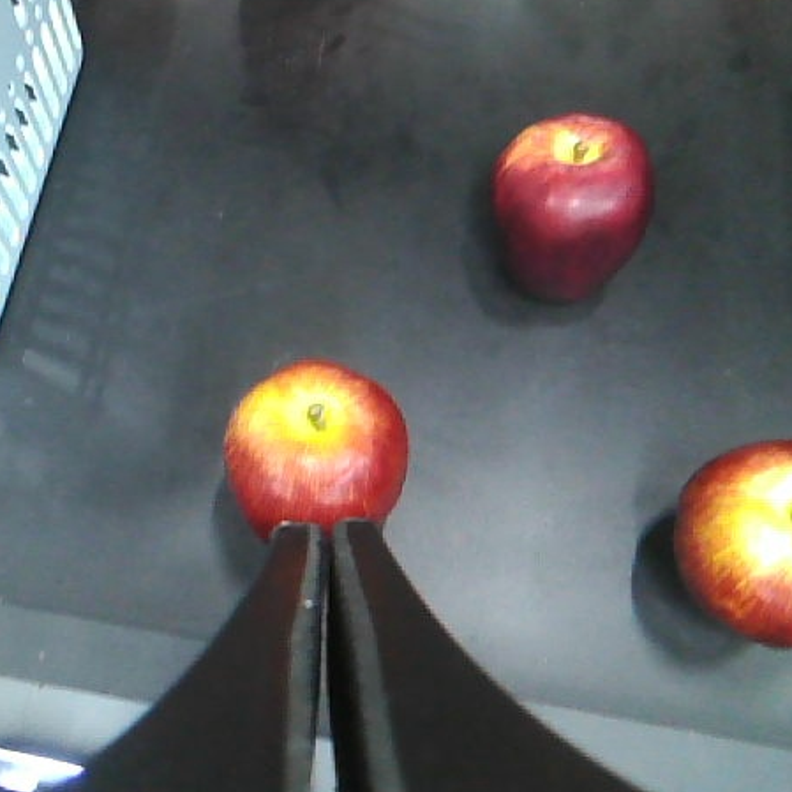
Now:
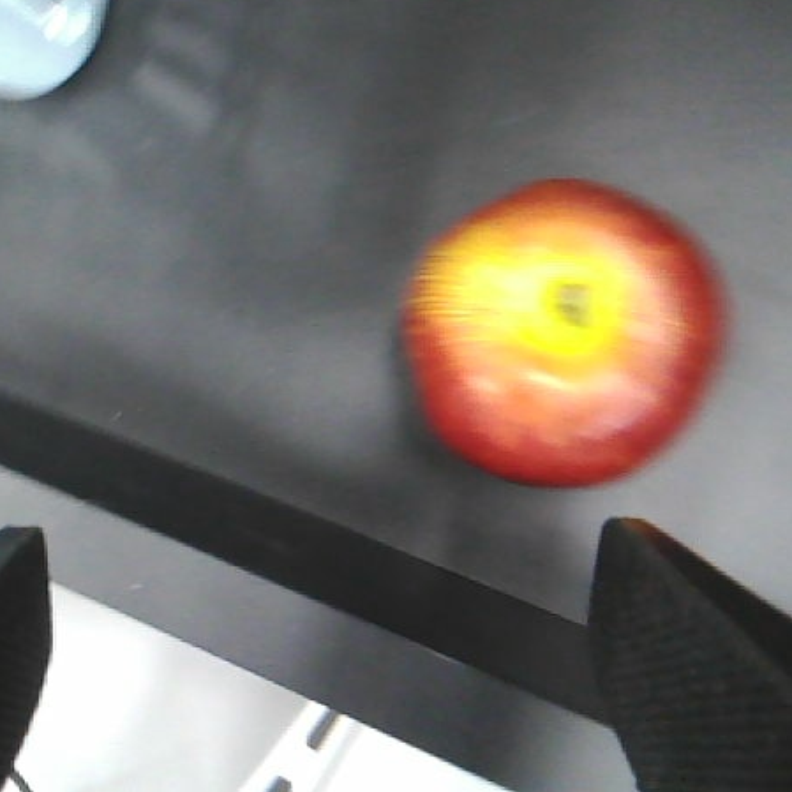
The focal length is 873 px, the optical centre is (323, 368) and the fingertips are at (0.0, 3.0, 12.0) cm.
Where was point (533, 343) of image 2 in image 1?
[296, 437]
